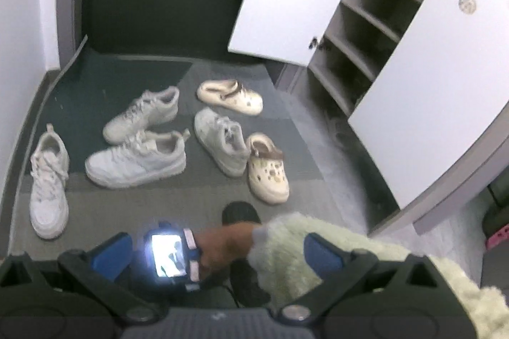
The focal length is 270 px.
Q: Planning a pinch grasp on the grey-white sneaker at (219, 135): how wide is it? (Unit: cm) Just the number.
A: 12.2
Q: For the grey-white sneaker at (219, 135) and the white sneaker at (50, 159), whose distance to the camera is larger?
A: grey-white sneaker
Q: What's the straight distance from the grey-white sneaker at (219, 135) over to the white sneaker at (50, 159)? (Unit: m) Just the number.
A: 0.473
